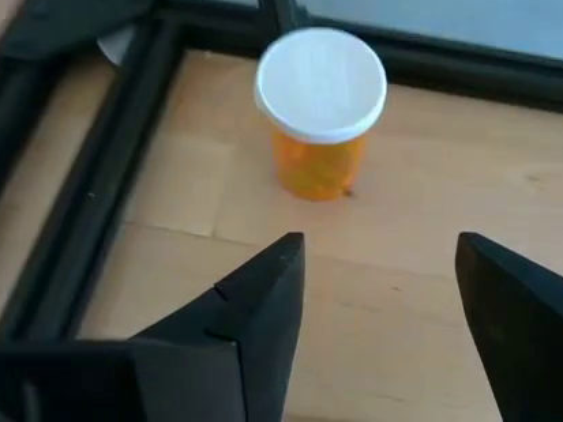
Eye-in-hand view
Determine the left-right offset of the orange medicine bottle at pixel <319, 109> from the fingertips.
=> left: 1.6 centimeters
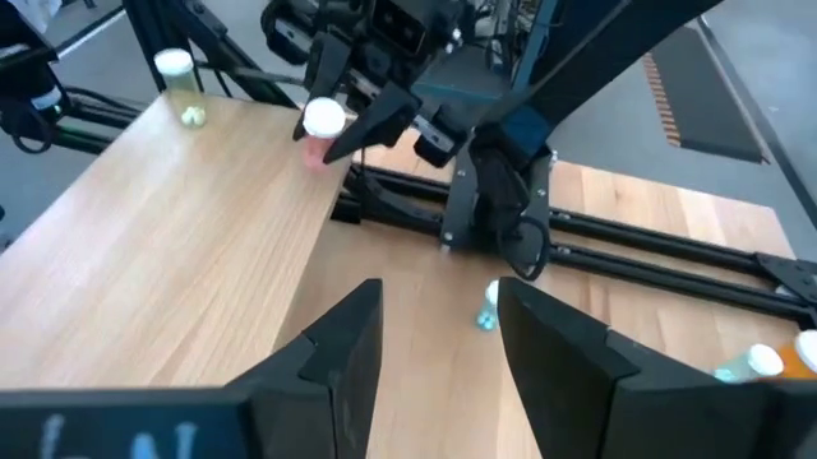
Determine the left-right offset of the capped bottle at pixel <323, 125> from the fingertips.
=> left: 6.9 centimeters
